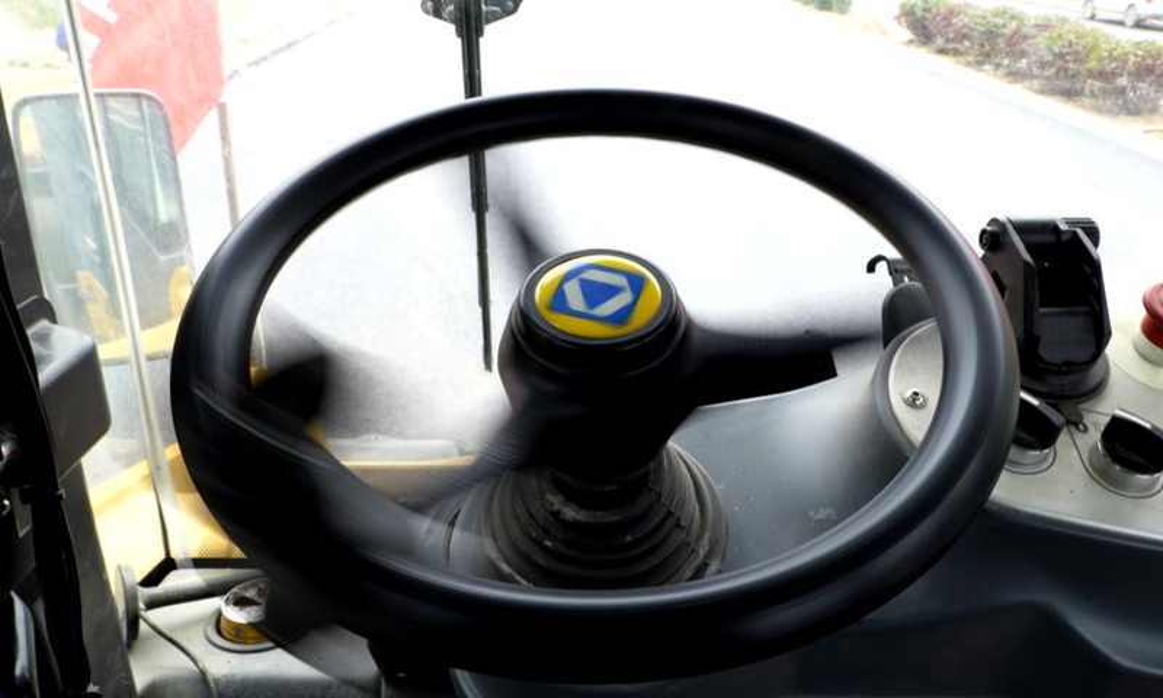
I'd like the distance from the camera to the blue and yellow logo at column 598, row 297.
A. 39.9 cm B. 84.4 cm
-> B
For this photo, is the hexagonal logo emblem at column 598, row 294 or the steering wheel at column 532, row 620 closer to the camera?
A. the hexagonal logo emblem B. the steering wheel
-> B
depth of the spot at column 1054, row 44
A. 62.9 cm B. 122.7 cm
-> B
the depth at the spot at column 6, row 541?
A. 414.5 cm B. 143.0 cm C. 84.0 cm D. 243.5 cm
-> C
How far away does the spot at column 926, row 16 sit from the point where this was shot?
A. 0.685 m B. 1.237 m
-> B
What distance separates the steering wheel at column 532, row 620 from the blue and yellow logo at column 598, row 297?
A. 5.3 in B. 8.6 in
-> B
